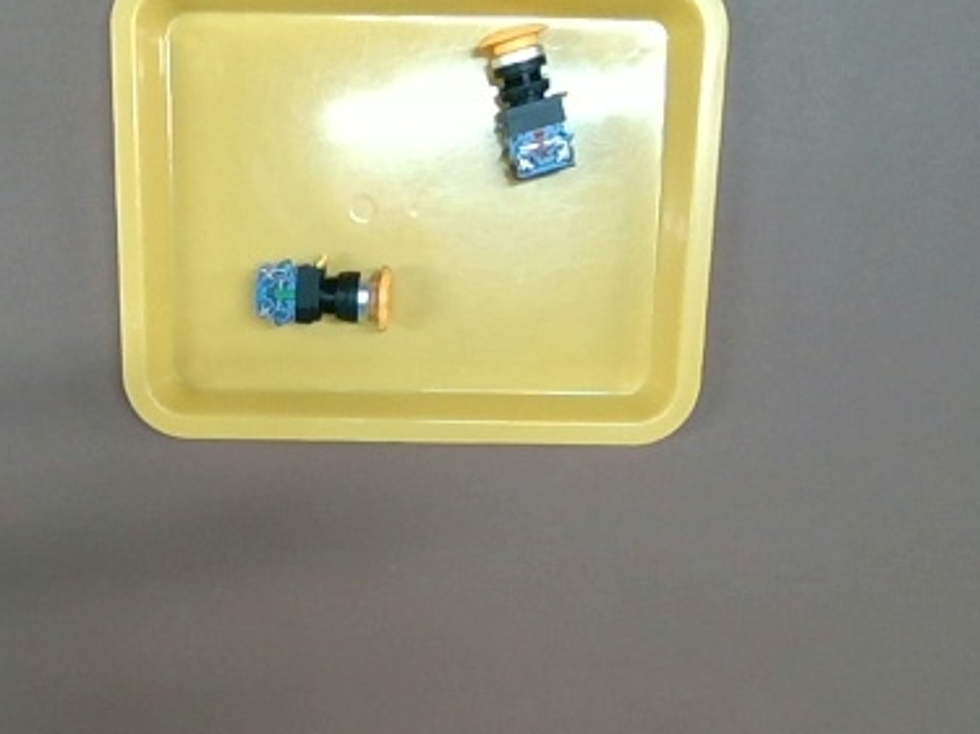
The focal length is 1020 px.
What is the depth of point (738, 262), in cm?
58.7
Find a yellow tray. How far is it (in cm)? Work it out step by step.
Position in the image: (304, 97)
Endpoints: (118, 195), (711, 204)
Size in the image = sqrt((711 - 118)**2 + (204 - 195)**2) = 593 px
True size ~ 33.0 cm
Distance = focal length * true size / size in the image = 1020 * 33.0 / 593 = 56.8 cm
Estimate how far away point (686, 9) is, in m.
0.541
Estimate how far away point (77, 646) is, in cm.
64.6
